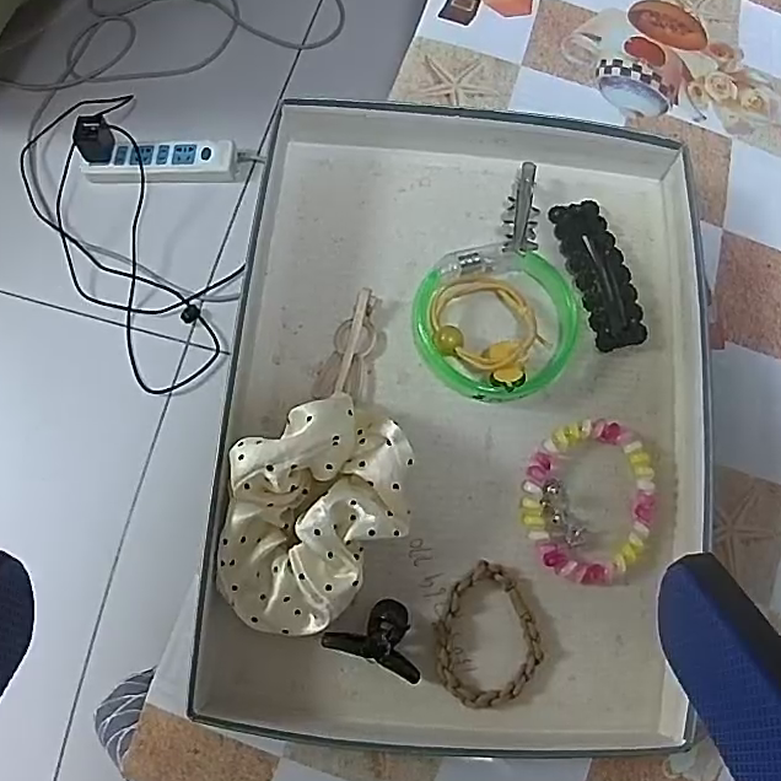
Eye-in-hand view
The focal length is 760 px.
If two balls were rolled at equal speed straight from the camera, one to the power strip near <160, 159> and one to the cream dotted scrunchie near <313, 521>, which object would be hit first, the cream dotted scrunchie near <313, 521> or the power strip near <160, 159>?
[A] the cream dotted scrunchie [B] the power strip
[A] the cream dotted scrunchie
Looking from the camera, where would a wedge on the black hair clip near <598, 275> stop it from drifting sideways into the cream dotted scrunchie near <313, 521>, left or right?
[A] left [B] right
[A] left
